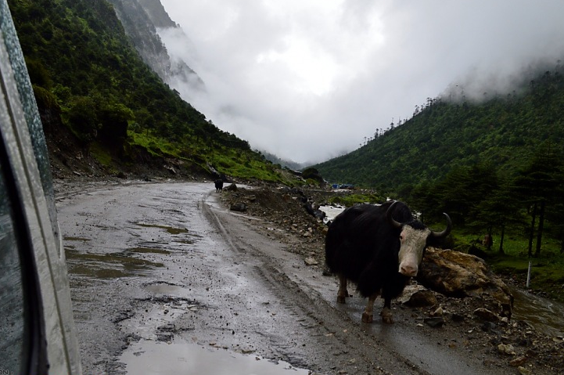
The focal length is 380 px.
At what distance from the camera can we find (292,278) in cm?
774

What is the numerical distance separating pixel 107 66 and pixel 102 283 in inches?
3119

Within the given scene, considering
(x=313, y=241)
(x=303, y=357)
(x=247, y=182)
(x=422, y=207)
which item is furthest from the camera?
(x=247, y=182)

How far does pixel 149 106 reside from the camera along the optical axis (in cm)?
7446

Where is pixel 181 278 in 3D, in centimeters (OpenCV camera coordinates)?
(-177, 160, 665)

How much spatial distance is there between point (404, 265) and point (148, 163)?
40948mm

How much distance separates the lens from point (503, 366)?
191 inches

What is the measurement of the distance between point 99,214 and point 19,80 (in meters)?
11.3

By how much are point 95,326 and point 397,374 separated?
11.0 feet

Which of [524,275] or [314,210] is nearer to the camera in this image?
[524,275]

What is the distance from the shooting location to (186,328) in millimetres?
4560

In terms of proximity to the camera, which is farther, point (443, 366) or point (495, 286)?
point (495, 286)

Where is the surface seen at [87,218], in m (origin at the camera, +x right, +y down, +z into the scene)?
(-5.46, 0.88, 10.49)

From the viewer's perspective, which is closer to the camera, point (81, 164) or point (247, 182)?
point (81, 164)

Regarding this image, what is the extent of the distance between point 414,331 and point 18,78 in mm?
5879

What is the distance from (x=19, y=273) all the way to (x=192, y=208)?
53.8 feet

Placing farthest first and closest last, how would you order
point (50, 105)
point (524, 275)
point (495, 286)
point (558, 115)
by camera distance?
1. point (558, 115)
2. point (50, 105)
3. point (524, 275)
4. point (495, 286)

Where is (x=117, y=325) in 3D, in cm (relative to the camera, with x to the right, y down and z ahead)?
(-188, 158, 429)

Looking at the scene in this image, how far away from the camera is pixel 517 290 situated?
620 inches

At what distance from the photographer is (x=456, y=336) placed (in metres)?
5.71

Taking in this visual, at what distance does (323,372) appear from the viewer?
4033 millimetres

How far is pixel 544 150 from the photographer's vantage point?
824 inches

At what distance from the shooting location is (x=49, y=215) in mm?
1405
